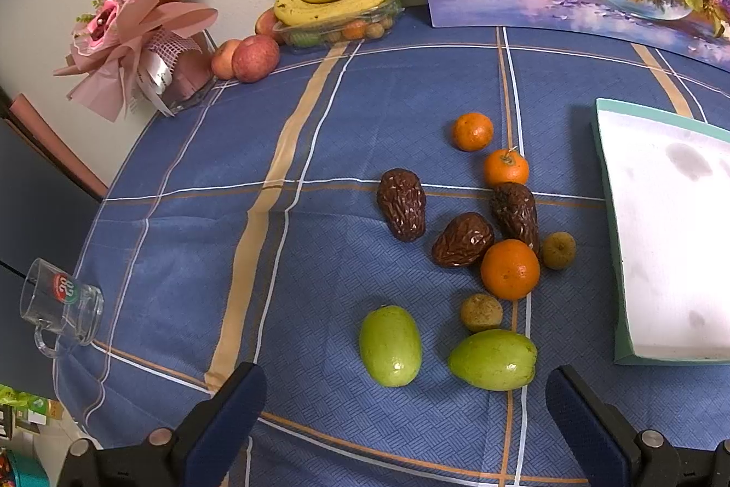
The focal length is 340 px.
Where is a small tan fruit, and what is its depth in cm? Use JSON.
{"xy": [560, 247], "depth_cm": 20.5}
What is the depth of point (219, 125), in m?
0.38
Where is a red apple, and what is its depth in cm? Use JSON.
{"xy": [256, 57], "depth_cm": 36.9}
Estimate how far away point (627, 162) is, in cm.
23.6
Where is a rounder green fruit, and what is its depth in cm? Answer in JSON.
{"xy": [390, 341], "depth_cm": 19.2}
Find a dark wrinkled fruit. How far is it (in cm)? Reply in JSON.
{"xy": [398, 195], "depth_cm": 23.8}
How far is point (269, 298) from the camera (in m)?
0.25
